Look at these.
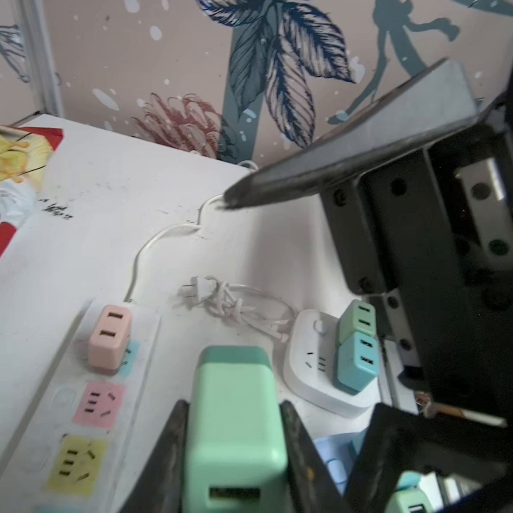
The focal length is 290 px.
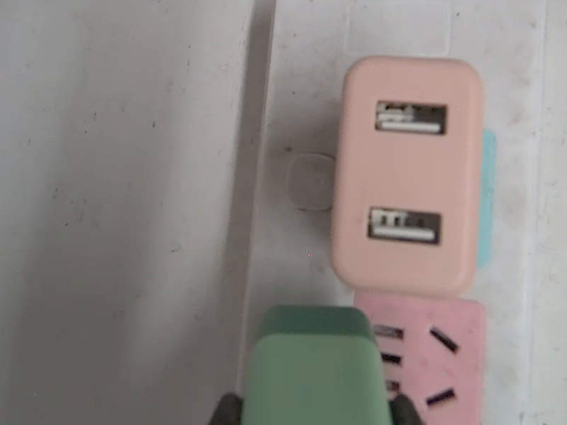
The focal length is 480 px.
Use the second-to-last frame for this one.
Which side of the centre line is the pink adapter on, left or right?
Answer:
left
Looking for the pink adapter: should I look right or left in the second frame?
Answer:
right
